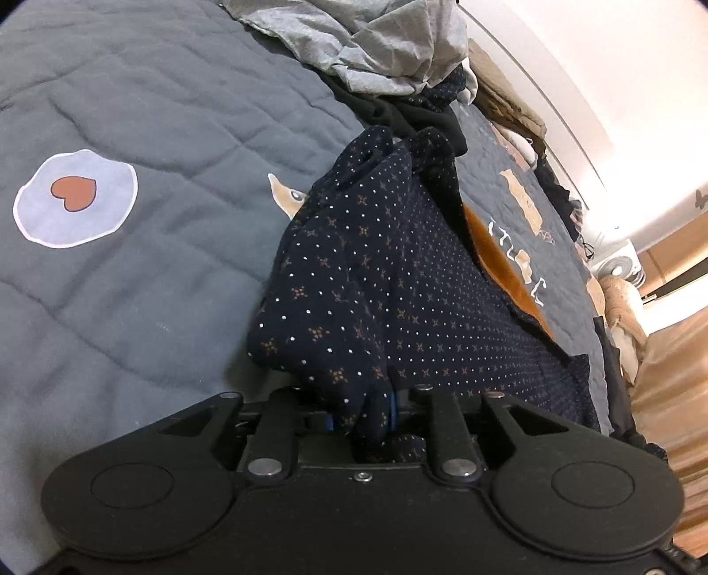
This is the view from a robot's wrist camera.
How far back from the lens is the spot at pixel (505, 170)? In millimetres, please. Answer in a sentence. The camera is 802 mm from the spot at pixel (505, 170).
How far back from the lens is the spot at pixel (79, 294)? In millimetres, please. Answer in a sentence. The camera is 100 mm from the spot at pixel (79, 294).
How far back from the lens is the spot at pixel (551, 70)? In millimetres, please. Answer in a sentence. The camera is 1145 mm from the spot at pixel (551, 70).
